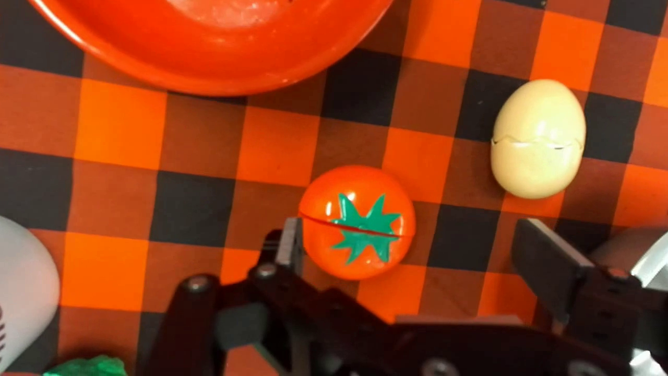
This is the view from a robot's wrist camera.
<question>How long is the single egg seen at [538, 138] at its longest point? (Unit: centimeters)</question>
<answer>6.3 centimeters</answer>
<question>How far off is the checked tablecloth seen at [195, 208] from whoever took this picture? (Unit: centimeters)</question>
<answer>21.0 centimeters</answer>
<question>How much is the distance from the checked tablecloth seen at [195, 208] to the tomato seen at [358, 222]? (Unit: centimeters)</question>
<answer>9.2 centimeters</answer>
